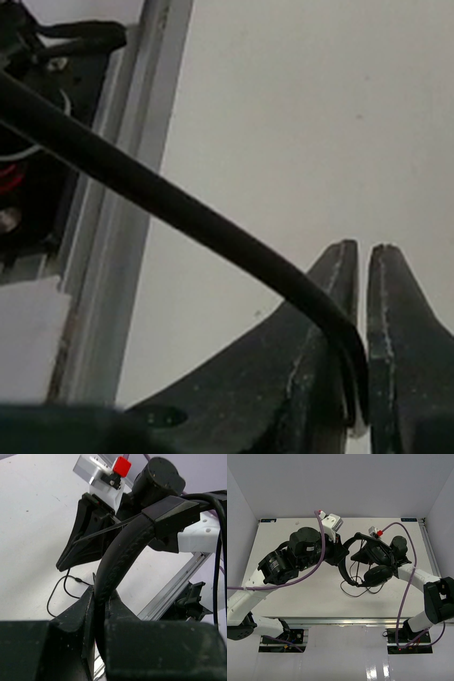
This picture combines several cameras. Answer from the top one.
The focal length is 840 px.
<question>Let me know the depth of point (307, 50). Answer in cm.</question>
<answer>57 cm</answer>
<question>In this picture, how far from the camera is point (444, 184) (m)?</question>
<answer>0.46 m</answer>
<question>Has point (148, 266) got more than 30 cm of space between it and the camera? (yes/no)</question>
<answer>yes</answer>
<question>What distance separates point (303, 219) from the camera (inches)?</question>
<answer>19 in</answer>
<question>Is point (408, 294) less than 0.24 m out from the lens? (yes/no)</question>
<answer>yes</answer>
